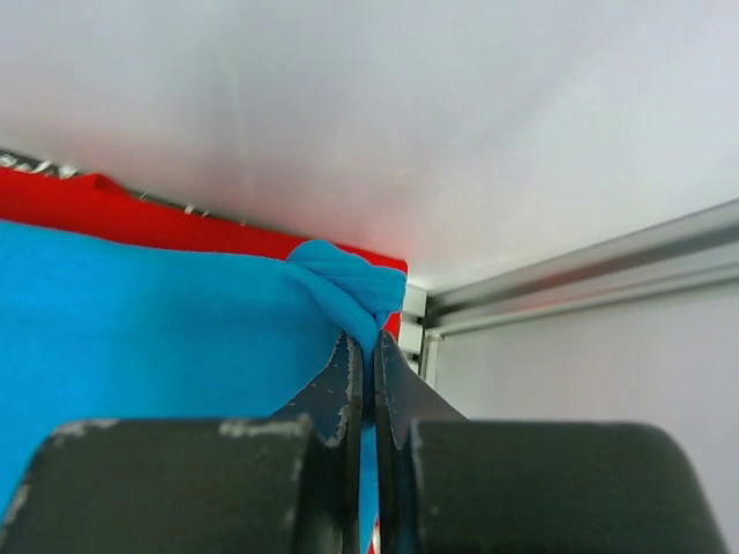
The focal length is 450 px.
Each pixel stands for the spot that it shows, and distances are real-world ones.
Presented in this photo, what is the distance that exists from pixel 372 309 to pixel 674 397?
156 mm

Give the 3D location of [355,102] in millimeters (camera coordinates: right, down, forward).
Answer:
(-7, -66, 165)

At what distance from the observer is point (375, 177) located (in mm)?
214

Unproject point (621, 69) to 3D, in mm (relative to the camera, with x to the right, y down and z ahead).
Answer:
(73, -63, 132)

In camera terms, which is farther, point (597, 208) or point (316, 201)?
point (316, 201)

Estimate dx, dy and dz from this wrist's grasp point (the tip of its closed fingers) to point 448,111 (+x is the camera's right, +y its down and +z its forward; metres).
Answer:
(0.028, -0.081, 0.013)

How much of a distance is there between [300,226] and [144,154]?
9.6 centimetres

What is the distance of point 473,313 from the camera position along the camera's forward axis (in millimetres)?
331

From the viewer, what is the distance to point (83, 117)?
204mm

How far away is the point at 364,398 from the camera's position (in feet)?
0.30

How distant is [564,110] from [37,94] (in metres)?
0.21

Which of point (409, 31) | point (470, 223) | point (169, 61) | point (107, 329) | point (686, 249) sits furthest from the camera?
point (470, 223)

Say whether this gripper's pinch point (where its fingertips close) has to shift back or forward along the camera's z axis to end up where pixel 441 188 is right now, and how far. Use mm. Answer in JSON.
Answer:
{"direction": "forward", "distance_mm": 64}

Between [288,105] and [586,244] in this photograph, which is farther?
[586,244]

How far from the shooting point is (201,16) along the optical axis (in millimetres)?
138

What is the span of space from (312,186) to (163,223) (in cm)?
9.8

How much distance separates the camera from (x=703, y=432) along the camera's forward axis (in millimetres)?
190

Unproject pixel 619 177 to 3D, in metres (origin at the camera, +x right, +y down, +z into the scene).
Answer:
(0.099, -0.043, 0.182)

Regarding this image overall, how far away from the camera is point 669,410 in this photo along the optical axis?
0.20m

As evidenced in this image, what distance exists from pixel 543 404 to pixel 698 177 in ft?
0.49

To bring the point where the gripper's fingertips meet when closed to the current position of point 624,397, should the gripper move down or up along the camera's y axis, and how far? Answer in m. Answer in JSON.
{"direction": "down", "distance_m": 0.039}

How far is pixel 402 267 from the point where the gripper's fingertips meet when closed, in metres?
0.17

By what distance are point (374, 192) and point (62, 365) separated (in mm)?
155

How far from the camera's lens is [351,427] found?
7.4 cm

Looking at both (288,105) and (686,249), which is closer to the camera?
(288,105)

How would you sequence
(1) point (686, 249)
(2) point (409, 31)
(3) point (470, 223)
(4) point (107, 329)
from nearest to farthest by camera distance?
(2) point (409, 31)
(4) point (107, 329)
(1) point (686, 249)
(3) point (470, 223)

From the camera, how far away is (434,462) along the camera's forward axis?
3.2cm
